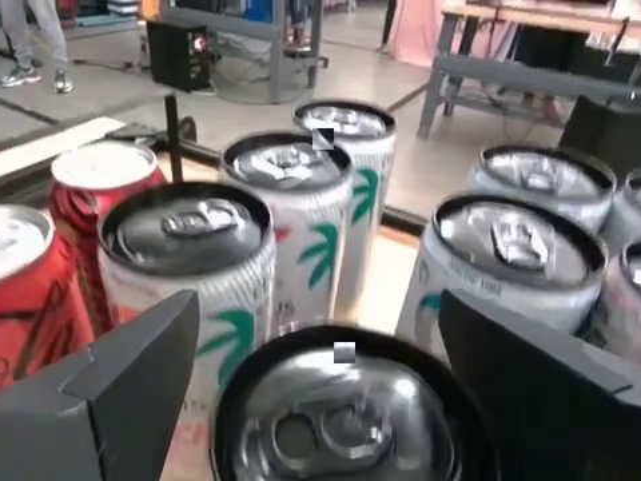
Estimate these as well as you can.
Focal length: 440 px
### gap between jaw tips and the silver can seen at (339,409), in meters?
Around 0.026 meters to the silver can seen at (339,409).

